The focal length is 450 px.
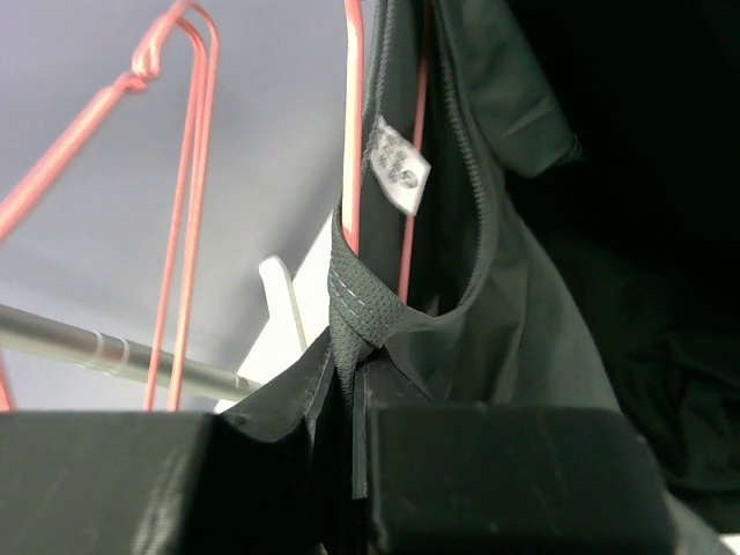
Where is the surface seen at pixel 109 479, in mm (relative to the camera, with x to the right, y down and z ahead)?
(-18, 14, 31)

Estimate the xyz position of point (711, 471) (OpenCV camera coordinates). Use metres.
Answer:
(0.235, 0.126, 0.303)

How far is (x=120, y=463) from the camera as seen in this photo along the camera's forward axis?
0.104ft

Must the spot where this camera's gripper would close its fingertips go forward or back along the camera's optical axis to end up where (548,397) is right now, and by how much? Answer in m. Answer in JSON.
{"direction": "forward", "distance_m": 0.206}

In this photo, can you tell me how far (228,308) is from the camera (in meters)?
0.55

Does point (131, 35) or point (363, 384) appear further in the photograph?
point (131, 35)

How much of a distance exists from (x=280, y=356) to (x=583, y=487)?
0.50 metres

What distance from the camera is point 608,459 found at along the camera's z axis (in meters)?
0.03

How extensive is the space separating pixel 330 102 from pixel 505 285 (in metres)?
0.32

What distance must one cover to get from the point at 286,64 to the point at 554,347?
38.4 cm

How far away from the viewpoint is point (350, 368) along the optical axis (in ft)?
0.35

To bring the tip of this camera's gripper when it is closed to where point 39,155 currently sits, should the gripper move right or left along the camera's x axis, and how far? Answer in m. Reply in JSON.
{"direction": "left", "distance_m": 0.241}

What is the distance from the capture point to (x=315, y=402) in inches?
3.32

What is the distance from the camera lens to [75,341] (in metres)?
0.25

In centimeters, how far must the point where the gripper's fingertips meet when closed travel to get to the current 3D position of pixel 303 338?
38.3

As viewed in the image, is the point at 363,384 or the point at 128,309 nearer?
the point at 363,384

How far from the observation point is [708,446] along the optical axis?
307 millimetres

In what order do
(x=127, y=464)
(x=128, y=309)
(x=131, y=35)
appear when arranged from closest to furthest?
(x=127, y=464) → (x=131, y=35) → (x=128, y=309)

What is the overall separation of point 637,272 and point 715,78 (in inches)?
7.81

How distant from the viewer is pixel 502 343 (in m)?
0.38

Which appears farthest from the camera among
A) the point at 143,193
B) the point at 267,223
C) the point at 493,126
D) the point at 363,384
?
the point at 267,223

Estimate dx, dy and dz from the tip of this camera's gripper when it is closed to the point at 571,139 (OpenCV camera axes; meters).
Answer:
(0.151, -0.120, 0.167)

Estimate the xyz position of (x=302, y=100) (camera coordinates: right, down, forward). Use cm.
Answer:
(-7.1, -20.8, 50.8)

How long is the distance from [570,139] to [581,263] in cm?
11.5

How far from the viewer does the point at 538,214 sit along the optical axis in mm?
392

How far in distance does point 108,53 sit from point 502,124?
0.30 m

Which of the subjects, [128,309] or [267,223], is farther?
[267,223]
